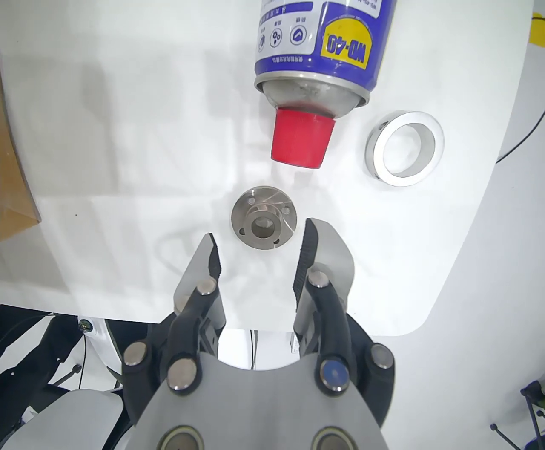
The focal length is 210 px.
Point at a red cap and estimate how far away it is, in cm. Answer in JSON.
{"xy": [302, 136], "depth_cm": 11.2}
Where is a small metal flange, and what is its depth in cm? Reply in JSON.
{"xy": [264, 218], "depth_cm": 17.7}
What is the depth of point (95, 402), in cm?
37.4
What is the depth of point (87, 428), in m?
0.325
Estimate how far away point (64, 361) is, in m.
0.697
